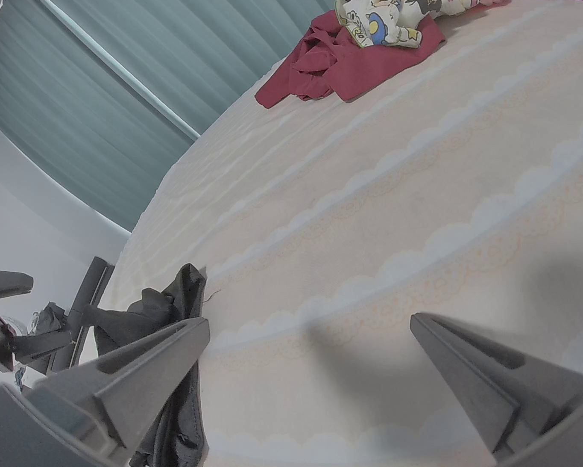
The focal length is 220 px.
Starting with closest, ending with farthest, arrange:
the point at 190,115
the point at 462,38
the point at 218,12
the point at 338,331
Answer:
the point at 338,331 → the point at 462,38 → the point at 218,12 → the point at 190,115

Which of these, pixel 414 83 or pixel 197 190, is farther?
pixel 197 190

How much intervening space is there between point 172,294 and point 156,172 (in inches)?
78.34

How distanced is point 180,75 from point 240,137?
1314 mm

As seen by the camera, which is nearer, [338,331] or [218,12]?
[338,331]

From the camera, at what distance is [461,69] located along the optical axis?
13.3cm

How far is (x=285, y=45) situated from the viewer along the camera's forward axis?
114.4 cm

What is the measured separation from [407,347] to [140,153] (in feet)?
7.14

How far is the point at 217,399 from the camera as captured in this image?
140 mm

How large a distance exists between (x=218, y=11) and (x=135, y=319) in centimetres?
166.7

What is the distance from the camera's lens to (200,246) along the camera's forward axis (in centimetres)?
29.7

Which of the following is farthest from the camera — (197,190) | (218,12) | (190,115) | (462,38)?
(190,115)

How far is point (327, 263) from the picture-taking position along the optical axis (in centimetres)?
14.1

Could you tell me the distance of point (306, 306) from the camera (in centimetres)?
13.5

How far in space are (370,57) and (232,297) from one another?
11.16 inches

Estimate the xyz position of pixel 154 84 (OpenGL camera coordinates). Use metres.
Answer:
(-1.005, 1.035, -1.232)

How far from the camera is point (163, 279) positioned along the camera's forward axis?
338 mm

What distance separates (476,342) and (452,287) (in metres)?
0.03

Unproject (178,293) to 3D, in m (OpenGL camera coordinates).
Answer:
(-0.122, -0.066, -0.223)

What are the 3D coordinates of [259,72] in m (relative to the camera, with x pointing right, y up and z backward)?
(-0.232, 1.083, -1.264)

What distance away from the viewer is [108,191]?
183.3 cm

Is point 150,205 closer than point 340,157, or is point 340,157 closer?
point 340,157

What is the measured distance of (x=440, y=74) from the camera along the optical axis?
5.85 inches
